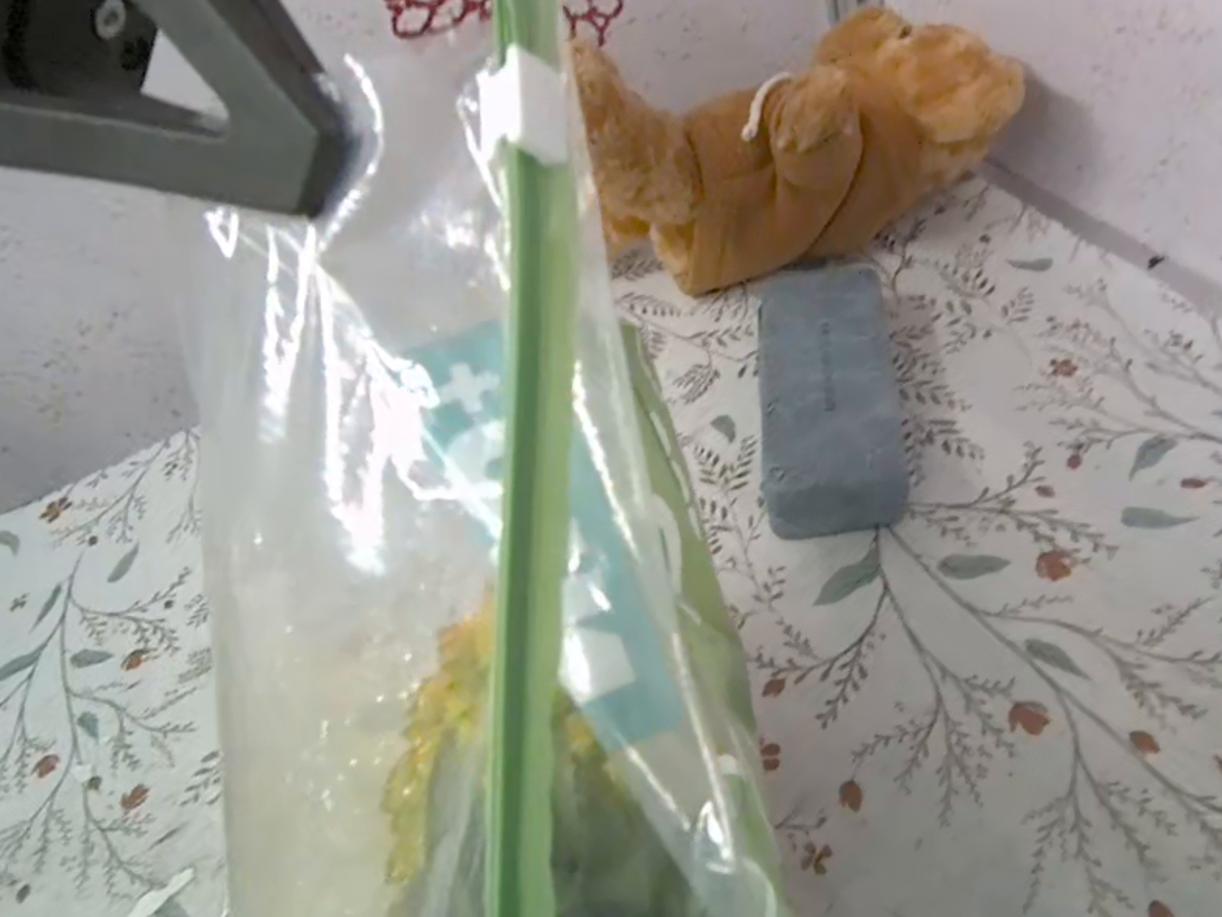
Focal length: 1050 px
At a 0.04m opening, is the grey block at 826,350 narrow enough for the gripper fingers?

No.

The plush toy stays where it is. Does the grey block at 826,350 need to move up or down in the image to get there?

Up.

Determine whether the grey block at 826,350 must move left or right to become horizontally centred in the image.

Left.

